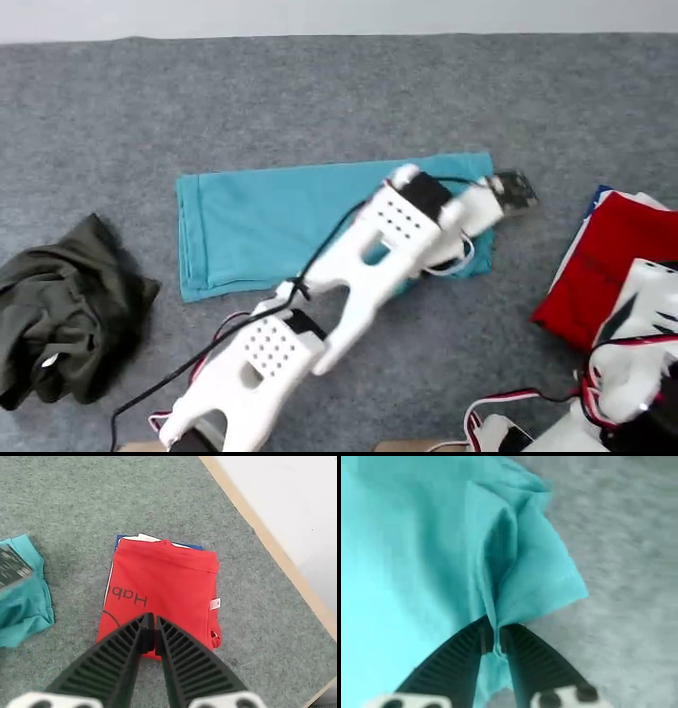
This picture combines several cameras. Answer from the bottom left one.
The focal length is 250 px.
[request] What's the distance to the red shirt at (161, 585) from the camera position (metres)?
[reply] Roughly 0.35 m
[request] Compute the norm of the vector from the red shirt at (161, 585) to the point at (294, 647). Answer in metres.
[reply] Roughly 0.25 m
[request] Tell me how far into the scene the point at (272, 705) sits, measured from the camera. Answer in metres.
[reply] Roughly 0.36 m
